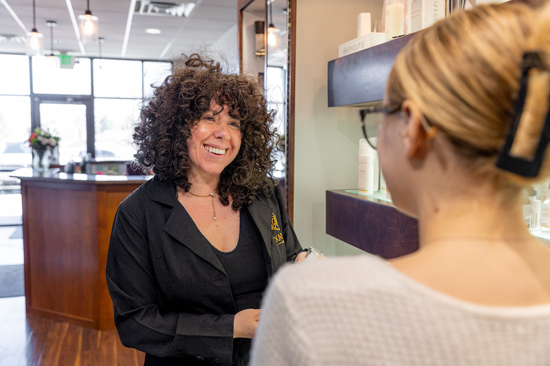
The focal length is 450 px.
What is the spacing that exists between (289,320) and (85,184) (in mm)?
3528

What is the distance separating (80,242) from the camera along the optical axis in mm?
3752

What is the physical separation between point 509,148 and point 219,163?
1.14 meters

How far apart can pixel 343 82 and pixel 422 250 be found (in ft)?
5.54

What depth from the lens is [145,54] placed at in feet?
31.0

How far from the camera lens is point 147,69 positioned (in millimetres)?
1943

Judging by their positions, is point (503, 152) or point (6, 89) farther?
point (6, 89)

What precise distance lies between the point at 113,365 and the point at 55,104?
809cm

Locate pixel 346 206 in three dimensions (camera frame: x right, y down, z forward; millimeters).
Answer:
(339, 111, 2125)

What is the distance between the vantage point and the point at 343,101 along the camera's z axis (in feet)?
7.11

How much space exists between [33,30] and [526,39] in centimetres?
620

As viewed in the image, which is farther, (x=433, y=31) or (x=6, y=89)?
(x=6, y=89)

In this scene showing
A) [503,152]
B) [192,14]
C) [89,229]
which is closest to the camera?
[503,152]

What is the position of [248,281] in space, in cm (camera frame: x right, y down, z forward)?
(-9, 33, 148)

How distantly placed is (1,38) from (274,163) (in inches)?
314

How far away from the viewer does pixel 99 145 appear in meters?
10.1

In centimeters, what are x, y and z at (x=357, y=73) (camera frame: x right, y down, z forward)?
(37, -50, 202)

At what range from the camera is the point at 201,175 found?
160cm

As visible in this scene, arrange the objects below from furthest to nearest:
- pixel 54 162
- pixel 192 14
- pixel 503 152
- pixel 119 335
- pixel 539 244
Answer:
pixel 54 162, pixel 192 14, pixel 119 335, pixel 539 244, pixel 503 152

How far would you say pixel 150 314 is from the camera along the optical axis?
4.48ft

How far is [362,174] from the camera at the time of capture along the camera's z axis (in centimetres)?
211

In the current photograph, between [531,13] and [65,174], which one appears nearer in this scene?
[531,13]

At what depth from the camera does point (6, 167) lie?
9289 mm
